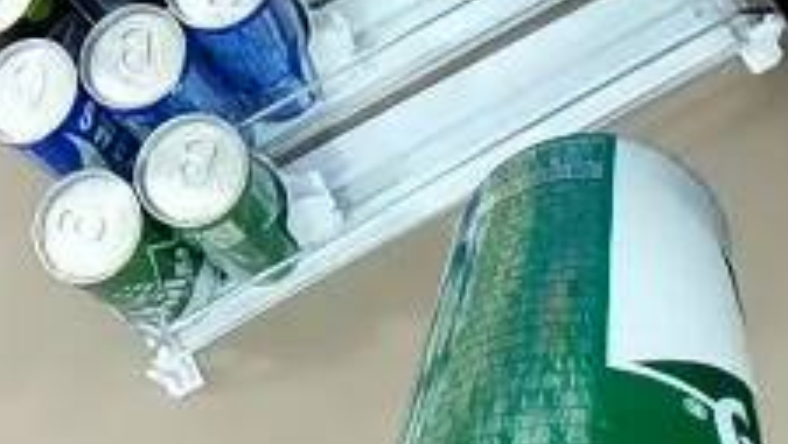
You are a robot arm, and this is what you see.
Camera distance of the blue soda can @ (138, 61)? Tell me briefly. The blue soda can @ (138, 61) sits about 54.9 cm away.
